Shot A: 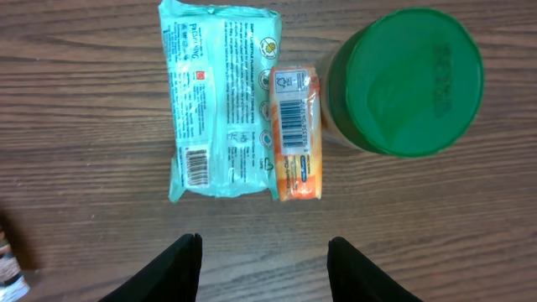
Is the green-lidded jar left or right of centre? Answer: right
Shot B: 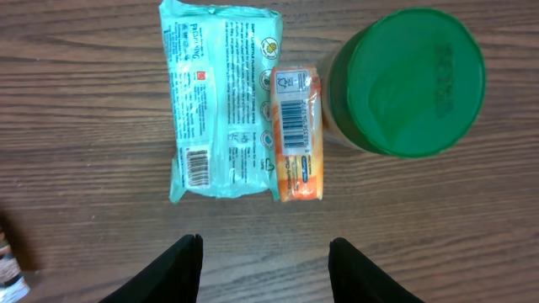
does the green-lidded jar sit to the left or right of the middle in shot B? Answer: right
